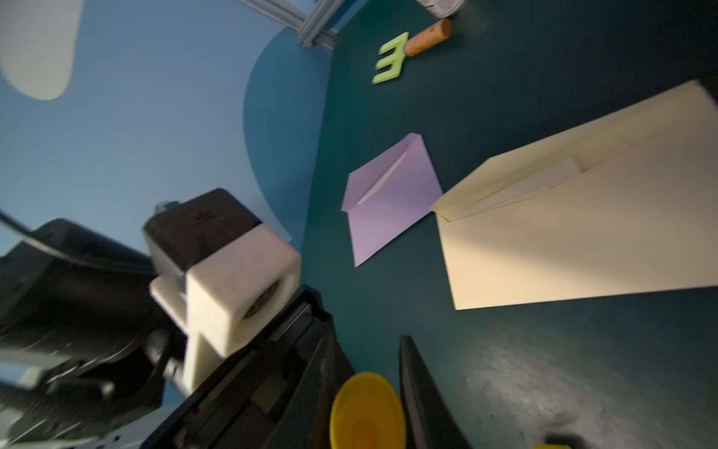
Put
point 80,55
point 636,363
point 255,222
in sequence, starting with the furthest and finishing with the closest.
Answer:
point 80,55
point 636,363
point 255,222

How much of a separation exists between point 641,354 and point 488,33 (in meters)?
0.320

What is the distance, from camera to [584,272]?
0.199m

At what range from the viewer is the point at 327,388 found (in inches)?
3.11

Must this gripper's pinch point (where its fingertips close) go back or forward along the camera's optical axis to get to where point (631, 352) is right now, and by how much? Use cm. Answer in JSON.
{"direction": "forward", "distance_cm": 7.9}

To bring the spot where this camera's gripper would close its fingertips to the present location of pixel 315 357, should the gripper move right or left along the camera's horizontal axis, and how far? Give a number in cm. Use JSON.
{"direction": "left", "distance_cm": 2.0}

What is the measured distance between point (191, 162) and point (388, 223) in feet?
1.601

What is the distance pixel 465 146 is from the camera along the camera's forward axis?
31.0cm

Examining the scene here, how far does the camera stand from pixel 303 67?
0.690m

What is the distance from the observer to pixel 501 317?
24.8cm

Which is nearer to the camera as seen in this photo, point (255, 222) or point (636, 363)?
point (255, 222)

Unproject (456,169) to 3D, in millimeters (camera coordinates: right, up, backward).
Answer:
(122, 47, -316)

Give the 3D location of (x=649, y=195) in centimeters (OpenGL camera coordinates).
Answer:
(20.4, 0.9, -17.6)

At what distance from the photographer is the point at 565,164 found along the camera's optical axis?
8.62 inches

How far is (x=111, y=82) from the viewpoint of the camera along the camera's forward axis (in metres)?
0.505

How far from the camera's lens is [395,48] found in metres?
0.465

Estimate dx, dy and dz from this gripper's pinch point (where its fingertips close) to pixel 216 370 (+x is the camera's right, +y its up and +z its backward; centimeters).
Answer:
(-7.2, -1.9, -2.4)

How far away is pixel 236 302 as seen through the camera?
7.6cm

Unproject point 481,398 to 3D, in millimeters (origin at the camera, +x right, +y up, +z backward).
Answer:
(123, -177, -253)

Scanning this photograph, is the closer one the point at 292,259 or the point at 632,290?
the point at 292,259

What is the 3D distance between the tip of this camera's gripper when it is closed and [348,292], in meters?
0.404

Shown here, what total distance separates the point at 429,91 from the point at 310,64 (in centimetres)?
45.5

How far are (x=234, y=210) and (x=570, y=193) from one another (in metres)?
0.256

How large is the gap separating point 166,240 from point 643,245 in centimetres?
27.8

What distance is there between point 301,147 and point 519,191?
1.879ft

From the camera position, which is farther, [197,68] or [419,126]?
[197,68]

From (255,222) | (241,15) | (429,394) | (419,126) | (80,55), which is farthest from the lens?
(241,15)
